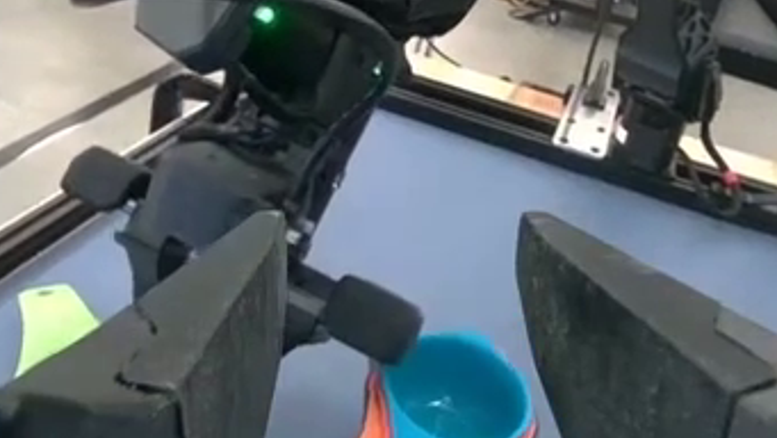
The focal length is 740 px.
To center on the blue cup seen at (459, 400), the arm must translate right.
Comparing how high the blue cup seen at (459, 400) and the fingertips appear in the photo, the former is lower.
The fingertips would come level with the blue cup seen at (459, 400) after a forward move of 22 centimetres.
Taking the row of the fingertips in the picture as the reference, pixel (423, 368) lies below it.
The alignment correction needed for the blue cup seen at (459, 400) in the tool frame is 5 centimetres to the right and 22 centimetres down.
